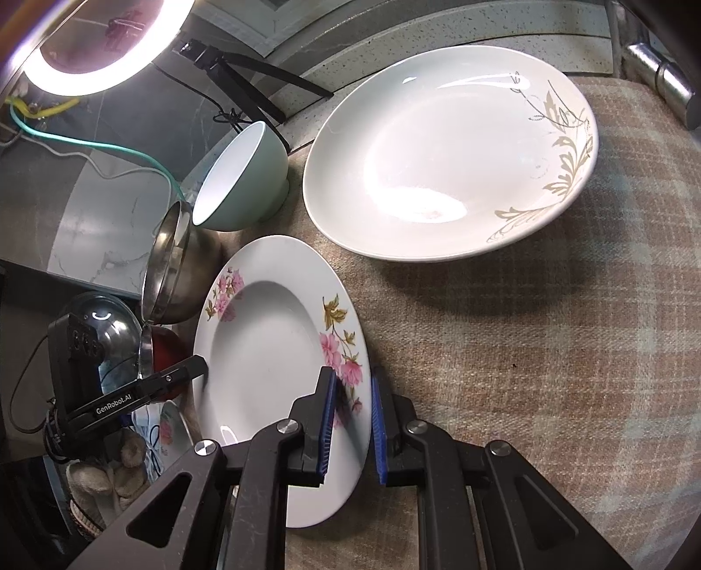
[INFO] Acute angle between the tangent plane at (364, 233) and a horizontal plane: 54°
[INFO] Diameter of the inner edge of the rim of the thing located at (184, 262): 137 mm
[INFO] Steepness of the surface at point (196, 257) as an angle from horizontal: 75°
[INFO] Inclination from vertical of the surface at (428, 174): 88°
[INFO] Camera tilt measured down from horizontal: 51°
